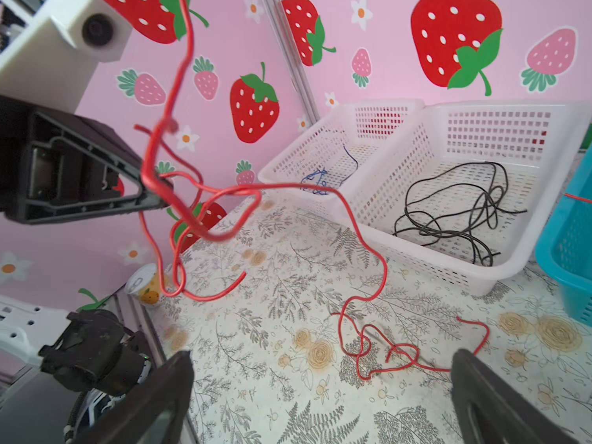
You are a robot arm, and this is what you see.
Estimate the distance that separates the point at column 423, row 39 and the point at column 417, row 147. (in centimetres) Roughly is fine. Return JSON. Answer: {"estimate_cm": 22}
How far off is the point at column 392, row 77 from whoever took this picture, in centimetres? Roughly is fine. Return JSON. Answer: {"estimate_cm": 64}
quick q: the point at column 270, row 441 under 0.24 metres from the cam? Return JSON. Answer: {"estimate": false}
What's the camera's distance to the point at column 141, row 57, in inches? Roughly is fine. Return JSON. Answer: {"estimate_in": 25}
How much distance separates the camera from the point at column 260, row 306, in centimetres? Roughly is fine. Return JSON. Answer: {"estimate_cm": 50}
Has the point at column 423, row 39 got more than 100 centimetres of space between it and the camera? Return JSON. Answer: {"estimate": false}
